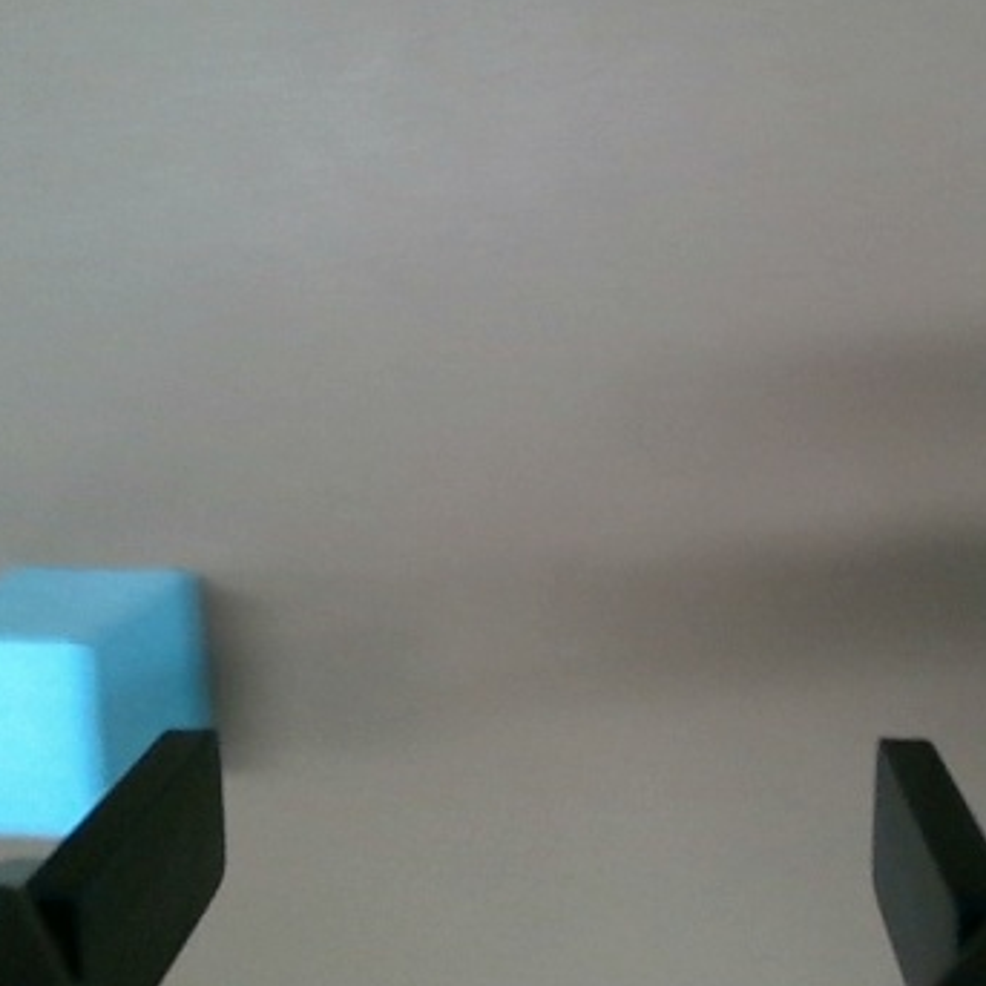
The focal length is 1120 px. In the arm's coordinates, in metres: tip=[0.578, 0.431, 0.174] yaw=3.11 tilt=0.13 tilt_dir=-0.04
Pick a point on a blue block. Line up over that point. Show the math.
Blue block: pixel (27, 688)
Going straight down, the gripper lands at: (667, 483)
Gap right in the picture ≈ -0.175 m
Gap up in the picture ≈ -0.048 m
Picture right, in the arm's axes = (cos(yaw), sin(yaw)) = (cos(3.11), sin(3.11)) = (-1.000, 0.032)
Picture up, in the arm's axes = (-sin(yaw), cos(yaw)) = (-0.032, -1.000)
Move = gap right × picture right + gap up × picture up = -0.175 × (-1.000, 0.032) + (-0.048) × (-0.032, -1.000) = (0.177, 0.042) m
Goal = tip + move = (0.578, 0.431) + (0.177, 0.042) = (0.755, 0.473) m
Length of the move = √(0.177² + 0.042²) = 0.182 m
Lined up to begin with (within 0.02 m)? 0.182 ≥ 0.02, so no
